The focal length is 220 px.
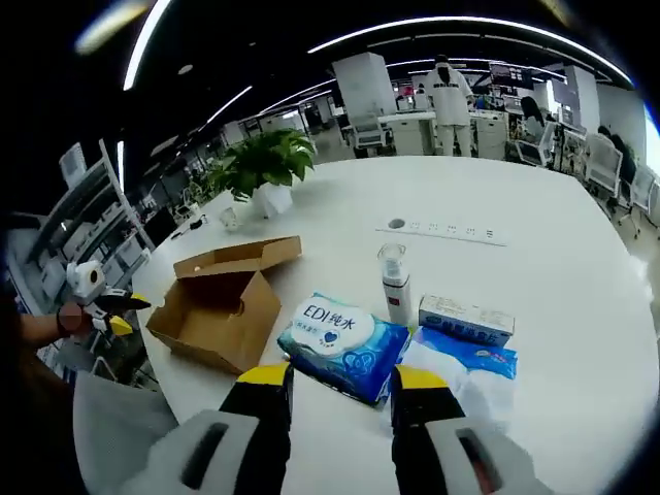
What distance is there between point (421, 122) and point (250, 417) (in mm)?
3333

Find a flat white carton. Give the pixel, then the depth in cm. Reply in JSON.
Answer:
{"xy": [466, 319], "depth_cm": 20.2}

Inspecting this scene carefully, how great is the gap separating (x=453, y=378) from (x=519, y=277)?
0.248 metres

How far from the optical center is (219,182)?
60.5cm

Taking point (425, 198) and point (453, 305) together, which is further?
point (425, 198)

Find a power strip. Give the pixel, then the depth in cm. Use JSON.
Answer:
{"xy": [443, 229], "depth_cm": 42.3}

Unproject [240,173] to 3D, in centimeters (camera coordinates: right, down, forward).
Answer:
(-31.8, -29.1, 59.0)

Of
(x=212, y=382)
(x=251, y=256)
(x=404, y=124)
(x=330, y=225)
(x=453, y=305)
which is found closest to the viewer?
(x=453, y=305)

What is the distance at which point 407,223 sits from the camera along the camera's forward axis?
1.558ft

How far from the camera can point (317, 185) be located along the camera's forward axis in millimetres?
866

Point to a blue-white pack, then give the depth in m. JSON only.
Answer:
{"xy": [464, 361], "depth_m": 0.170}

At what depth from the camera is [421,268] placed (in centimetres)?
36.2

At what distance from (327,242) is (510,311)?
0.401 m

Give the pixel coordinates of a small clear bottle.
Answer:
(393, 286)

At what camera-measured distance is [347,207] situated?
2.032ft

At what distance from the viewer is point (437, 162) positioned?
753 mm

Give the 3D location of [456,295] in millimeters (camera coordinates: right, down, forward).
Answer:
(175, 46, 299)

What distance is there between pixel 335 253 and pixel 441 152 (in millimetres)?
3306

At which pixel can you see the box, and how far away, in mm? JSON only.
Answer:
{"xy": [222, 304], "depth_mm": 434}

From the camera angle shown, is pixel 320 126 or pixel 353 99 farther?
pixel 320 126

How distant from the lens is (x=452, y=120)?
182.2 cm

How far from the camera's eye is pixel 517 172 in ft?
1.809
